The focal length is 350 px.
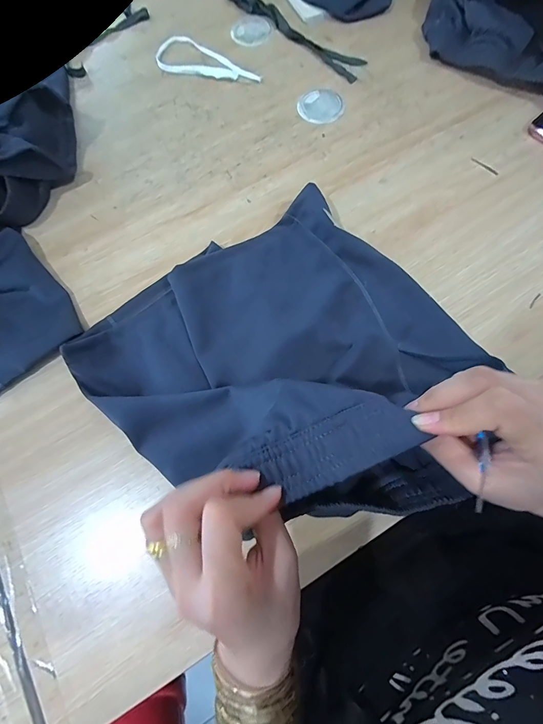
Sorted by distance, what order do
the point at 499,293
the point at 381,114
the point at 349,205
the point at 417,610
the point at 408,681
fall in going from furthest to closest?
the point at 381,114 > the point at 349,205 > the point at 499,293 > the point at 417,610 > the point at 408,681

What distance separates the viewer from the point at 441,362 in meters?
0.361

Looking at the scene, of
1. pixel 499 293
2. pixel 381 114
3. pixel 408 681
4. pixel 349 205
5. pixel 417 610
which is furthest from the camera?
pixel 381 114

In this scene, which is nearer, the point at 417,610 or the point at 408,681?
the point at 408,681

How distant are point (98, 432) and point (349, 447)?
0.935ft

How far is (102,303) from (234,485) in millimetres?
322

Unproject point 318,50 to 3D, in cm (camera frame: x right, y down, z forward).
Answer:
(7.3, -48.1, 53.9)

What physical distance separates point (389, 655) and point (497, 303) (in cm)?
37.7

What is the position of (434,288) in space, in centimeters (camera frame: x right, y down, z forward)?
(19.4, -8.7, 41.4)

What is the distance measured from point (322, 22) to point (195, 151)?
1.038 ft

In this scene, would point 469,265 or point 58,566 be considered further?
point 469,265

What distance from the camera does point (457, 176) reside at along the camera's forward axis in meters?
0.455

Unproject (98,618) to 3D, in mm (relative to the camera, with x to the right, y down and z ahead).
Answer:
(-158, 234, 319)

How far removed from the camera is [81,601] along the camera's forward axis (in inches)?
12.69

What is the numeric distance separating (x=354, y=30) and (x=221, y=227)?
0.413 meters

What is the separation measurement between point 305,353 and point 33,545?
0.330 m

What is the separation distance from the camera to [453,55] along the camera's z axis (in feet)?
1.658

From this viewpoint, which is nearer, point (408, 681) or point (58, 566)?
point (408, 681)

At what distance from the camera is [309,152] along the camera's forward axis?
18.99 inches

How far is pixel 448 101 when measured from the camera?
494 millimetres

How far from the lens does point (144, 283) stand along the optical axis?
427mm

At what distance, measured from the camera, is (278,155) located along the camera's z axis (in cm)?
48.1

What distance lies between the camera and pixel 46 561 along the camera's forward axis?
0.335 metres
